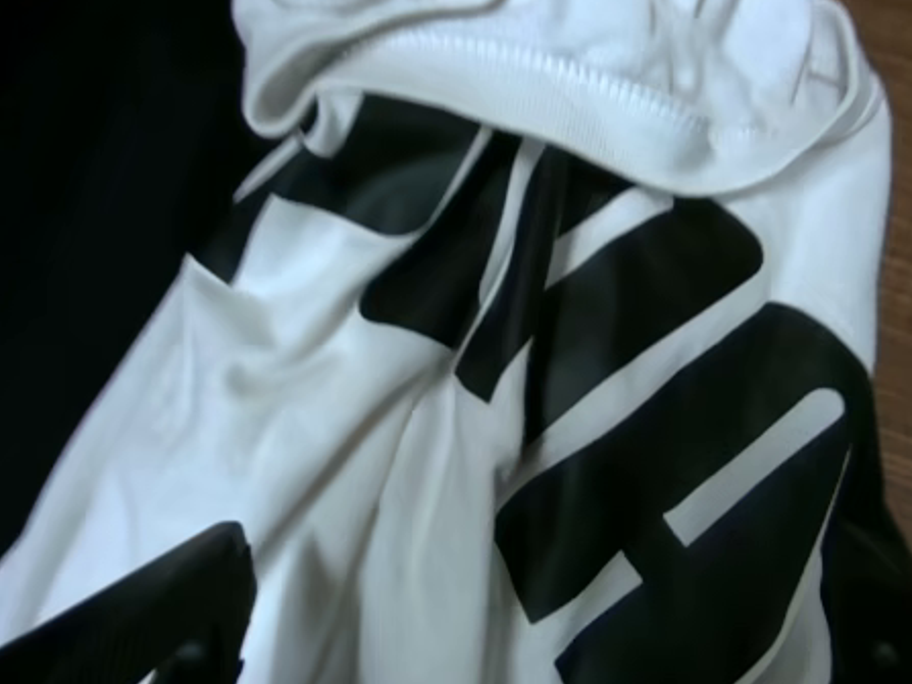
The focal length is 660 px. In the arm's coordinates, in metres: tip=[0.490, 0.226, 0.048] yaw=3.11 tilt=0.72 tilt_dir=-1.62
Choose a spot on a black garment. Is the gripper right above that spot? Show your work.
Black garment: at (56, 205)
Going straight down, the gripper lands at: (535, 545)
Gap right in the picture: about -0.112 m
Gap up in the picture: about 0.072 m
Picture right, in the arm's axes = (cos(yaw), sin(yaw)) = (cos(3.11), sin(3.11)) = (-1.000, 0.032)
Picture up, in the arm's axes = (-sin(yaw), cos(yaw)) = (-0.032, -1.000)
Move = gap right * picture right + gap up * picture up = -0.112 * (-1.000, 0.032) + 0.072 * (-0.032, -1.000) = (0.110, -0.076) m
New position = tip + move = (0.490, 0.226) + (0.110, -0.076) = (0.600, 0.150) m
Distance to move = sqrt(0.110^2 + (-0.076)^2) = 0.134 m
Lined up (within 0.02 m)? 0.134 >= 0.02, so no
